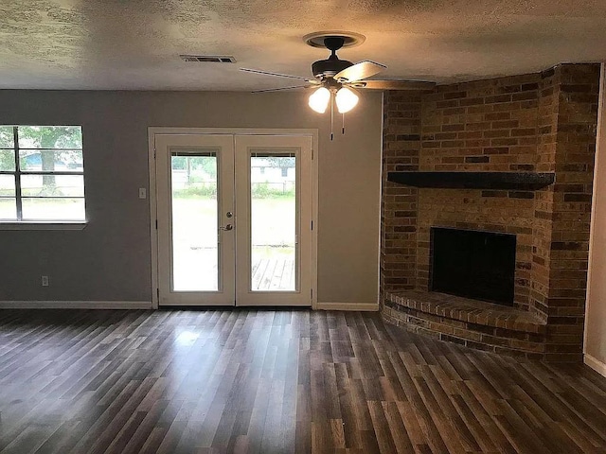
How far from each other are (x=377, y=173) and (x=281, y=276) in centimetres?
151

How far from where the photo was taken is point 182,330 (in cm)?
478

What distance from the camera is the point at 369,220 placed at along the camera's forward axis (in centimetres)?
537

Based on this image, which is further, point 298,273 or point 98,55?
point 298,273

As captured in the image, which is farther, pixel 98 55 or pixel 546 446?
pixel 98 55

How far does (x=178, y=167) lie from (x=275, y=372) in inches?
102

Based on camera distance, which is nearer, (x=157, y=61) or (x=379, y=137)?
(x=157, y=61)

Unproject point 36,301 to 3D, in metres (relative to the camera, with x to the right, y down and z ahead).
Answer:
(-2.90, 0.81, 5.50)

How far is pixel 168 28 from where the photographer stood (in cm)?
289

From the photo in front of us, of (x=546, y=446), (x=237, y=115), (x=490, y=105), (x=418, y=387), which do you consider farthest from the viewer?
(x=237, y=115)

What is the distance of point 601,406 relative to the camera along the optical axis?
3279mm

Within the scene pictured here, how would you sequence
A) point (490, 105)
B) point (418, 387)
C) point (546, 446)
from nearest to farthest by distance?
point (546, 446)
point (418, 387)
point (490, 105)

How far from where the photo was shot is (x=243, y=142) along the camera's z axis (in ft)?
17.4

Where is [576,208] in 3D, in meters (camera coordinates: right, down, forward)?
(2.13, -0.14, 3.94)

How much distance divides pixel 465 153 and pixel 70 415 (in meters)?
3.80

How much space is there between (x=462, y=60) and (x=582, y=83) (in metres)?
0.99

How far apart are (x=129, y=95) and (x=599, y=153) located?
440cm

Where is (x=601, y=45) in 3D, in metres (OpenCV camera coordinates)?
(1.92, -1.16, 3.25)

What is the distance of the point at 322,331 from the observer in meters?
4.76

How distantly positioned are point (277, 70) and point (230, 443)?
2796 millimetres

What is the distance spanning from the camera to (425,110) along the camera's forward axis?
494 centimetres

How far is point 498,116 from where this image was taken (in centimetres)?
444

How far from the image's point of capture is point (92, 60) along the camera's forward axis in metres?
3.77
